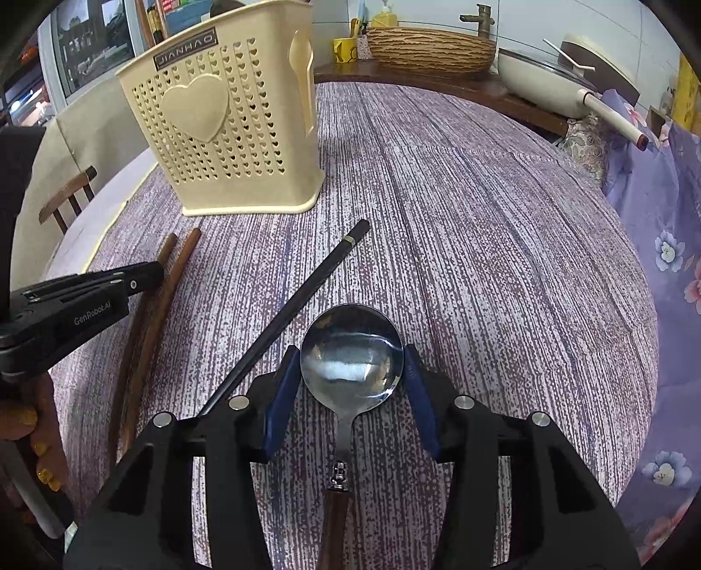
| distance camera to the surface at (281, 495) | 91 mm |
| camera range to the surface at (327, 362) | 113 mm |
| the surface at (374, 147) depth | 258 mm |
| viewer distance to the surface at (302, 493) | 92 mm |
